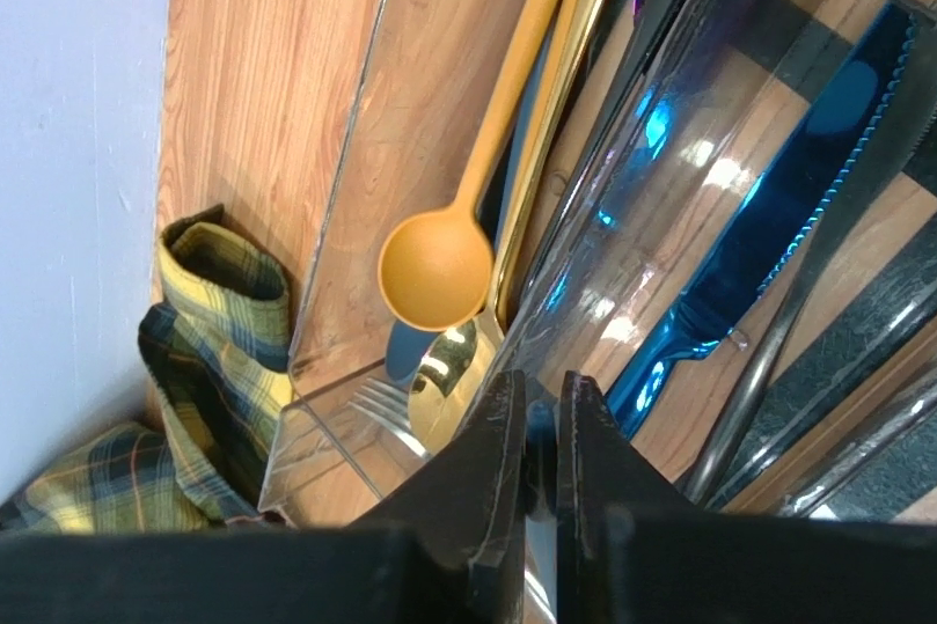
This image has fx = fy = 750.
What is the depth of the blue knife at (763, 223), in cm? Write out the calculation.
Actual size ≈ 1.9 cm
Endpoints: (740, 206), (794, 246)
Size in pixels = √((794 - 740)² + (246 - 206)²) = 67 px
Depth = focal length · actual size / size in pixels = 750 · 1.9 / 67 = 21.3 cm
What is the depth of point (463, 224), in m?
0.261
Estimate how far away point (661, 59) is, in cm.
15.0
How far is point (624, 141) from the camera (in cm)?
16.3
